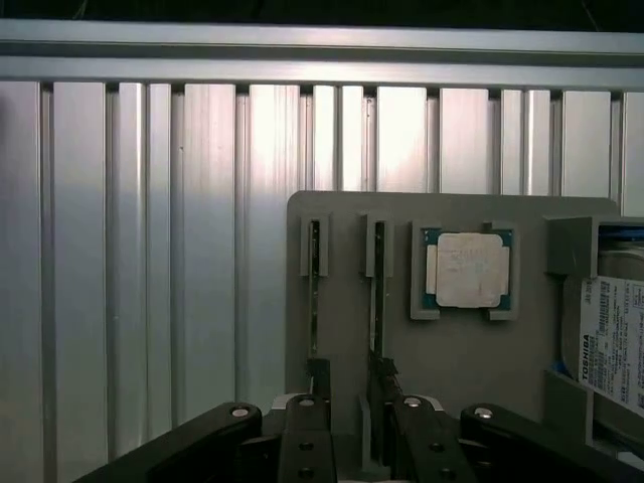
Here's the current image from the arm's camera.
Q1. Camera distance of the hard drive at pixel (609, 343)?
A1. About 19.7 cm

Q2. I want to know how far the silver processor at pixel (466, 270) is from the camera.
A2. About 22.7 cm

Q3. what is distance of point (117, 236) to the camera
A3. About 24.2 cm

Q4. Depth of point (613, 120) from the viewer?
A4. About 25.3 cm

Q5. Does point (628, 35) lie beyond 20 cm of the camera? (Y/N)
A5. Y

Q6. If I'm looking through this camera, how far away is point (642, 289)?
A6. About 17.8 cm

